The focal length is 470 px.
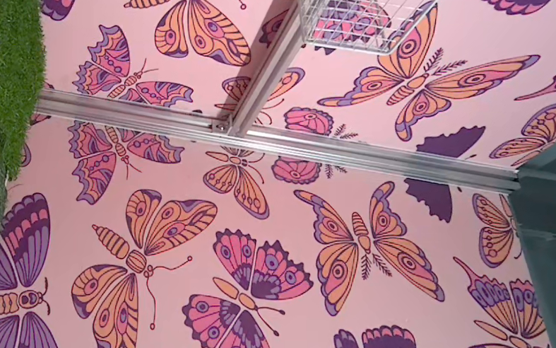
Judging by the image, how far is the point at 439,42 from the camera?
0.804m

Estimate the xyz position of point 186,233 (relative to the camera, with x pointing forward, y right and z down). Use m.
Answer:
(0.826, -0.156, 0.097)

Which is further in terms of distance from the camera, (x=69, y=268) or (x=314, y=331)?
(x=314, y=331)

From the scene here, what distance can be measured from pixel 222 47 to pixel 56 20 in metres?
0.265

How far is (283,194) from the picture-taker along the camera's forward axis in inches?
36.94

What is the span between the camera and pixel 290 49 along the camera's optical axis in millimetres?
720

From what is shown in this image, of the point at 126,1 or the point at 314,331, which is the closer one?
the point at 126,1

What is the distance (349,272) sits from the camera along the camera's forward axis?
92.4 cm

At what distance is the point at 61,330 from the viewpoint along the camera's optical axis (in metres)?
0.679

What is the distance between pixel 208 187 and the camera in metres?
0.880

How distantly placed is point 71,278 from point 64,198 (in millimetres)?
131

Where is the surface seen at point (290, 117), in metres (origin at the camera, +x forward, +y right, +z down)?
(0.930, 0.015, -0.098)

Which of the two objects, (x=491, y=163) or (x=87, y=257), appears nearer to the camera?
(x=87, y=257)

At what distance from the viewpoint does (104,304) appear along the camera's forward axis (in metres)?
0.722

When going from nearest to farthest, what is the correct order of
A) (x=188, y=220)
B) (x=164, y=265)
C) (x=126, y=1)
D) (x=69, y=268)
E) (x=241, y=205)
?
(x=126, y=1)
(x=69, y=268)
(x=164, y=265)
(x=188, y=220)
(x=241, y=205)

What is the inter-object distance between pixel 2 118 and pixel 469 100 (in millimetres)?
751

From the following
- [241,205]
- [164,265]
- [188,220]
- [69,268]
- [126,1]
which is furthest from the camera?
[241,205]

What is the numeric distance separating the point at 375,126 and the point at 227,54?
32.8 cm

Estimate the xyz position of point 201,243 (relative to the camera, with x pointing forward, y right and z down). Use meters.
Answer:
(0.831, -0.131, 0.112)

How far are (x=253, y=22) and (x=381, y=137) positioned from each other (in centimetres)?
38.1

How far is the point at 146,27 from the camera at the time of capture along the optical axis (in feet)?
2.282

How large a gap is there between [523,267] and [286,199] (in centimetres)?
43.6

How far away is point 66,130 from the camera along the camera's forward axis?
816 millimetres
